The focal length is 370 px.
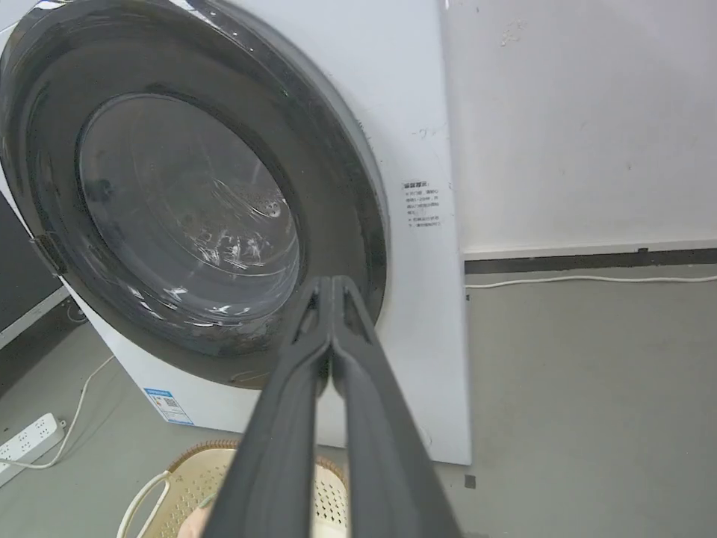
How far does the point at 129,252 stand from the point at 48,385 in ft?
2.720

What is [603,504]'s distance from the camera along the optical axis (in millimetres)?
529

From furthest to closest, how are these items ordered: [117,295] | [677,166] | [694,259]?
[694,259] > [677,166] > [117,295]

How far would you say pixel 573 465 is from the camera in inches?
22.86

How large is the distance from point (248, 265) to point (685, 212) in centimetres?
91.1

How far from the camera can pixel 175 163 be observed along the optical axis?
430 millimetres

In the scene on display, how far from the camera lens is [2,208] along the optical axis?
0.936 meters

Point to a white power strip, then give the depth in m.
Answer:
(11, 453), 0.747 m

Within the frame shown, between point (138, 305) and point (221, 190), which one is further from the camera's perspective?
point (138, 305)

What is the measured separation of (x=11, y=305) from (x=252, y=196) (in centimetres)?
105.6

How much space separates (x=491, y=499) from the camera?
55.9cm

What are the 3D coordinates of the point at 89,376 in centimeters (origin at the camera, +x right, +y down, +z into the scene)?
(-76.8, 31.0, 97.1)

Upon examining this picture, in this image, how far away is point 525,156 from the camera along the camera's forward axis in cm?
81.7

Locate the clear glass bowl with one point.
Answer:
[181, 217]

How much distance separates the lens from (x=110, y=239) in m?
0.480

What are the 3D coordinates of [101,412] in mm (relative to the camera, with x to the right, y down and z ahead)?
(-632, 356, 841)

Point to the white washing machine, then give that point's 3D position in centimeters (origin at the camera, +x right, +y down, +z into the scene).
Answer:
[414, 113], at (4.5, -12.6, 30.0)

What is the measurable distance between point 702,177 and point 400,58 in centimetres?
82.3

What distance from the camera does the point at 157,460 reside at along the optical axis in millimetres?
700

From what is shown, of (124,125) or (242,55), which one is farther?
(124,125)
